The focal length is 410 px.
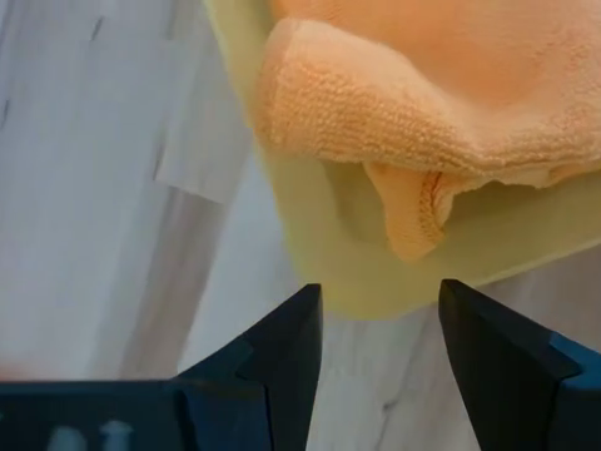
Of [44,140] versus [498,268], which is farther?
[44,140]

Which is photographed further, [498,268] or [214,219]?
[214,219]

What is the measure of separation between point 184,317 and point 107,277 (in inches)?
1.62

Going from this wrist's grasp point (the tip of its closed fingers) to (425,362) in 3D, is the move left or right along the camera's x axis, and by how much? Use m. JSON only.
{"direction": "right", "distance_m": 0.032}

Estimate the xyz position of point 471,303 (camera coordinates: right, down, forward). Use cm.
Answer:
(3.8, 1.7, 8.6)

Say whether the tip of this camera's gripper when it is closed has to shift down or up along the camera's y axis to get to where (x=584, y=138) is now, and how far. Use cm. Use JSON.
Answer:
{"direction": "up", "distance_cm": 4.4}

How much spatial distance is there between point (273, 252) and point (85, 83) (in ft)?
0.373

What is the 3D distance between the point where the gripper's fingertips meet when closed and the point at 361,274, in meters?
0.063

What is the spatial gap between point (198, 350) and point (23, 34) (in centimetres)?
16.3

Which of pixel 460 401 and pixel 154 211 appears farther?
pixel 154 211

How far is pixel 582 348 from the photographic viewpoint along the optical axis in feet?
0.206

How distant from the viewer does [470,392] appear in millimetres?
83

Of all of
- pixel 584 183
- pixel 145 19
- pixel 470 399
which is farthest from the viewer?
pixel 145 19

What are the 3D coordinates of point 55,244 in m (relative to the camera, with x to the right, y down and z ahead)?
(-0.113, 0.009, 0.200)

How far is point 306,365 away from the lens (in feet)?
0.269

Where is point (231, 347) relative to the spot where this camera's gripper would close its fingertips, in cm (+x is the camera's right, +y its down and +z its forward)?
(-3.3, 0.1, -3.7)

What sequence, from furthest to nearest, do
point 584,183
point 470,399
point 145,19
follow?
point 145,19 > point 584,183 > point 470,399

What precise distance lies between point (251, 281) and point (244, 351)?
0.113 m

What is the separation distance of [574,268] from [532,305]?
0.022m

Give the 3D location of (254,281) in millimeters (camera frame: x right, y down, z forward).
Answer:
(-20, 25, 181)

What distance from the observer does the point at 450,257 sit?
0.534 feet

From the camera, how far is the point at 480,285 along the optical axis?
16.1 cm

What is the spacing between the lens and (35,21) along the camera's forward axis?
0.194 meters

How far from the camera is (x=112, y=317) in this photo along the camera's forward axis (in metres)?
0.197

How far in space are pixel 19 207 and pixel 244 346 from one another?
0.182 m

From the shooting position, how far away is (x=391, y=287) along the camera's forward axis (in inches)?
6.64

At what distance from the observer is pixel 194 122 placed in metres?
0.182
